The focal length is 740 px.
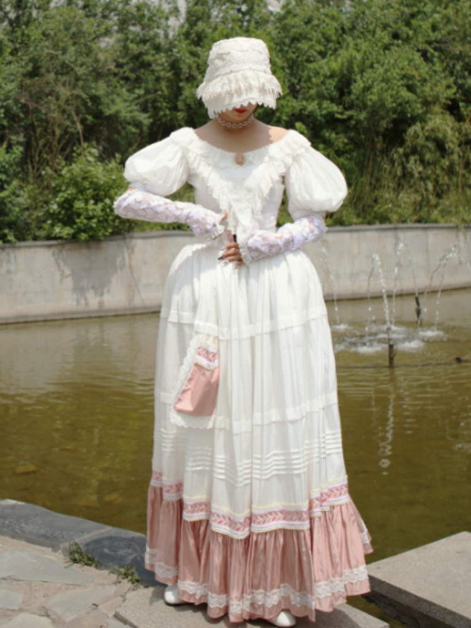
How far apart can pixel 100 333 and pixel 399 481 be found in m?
6.61

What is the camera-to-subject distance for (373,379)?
21.4 ft

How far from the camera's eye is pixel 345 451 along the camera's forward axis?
457cm

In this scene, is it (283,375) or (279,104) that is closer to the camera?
(283,375)

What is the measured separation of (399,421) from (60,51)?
1007 centimetres

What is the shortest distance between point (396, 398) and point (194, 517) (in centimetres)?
381

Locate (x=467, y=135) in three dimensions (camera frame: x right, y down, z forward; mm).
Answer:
(4855, -3738, 15555)

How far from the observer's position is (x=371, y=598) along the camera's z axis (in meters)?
2.70

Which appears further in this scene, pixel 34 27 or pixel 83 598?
pixel 34 27

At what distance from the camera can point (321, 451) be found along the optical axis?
7.66 ft

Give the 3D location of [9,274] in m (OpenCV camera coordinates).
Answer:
(-3.48, -0.61, 11.41)

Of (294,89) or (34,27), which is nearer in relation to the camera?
(34,27)

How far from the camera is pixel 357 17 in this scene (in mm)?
16391

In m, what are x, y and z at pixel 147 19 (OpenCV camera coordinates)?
(-1.77, -5.95, 15.01)

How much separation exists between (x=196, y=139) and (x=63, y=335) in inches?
308

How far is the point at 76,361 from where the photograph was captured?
795 cm

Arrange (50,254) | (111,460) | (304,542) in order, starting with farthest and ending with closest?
1. (50,254)
2. (111,460)
3. (304,542)

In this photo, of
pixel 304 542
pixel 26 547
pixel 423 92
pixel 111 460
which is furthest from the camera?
pixel 423 92

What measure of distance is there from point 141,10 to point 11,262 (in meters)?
6.50

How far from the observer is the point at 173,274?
97.2 inches

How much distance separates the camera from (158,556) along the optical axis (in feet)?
7.97

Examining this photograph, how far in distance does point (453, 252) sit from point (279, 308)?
1260 centimetres

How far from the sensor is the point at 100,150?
14664 mm
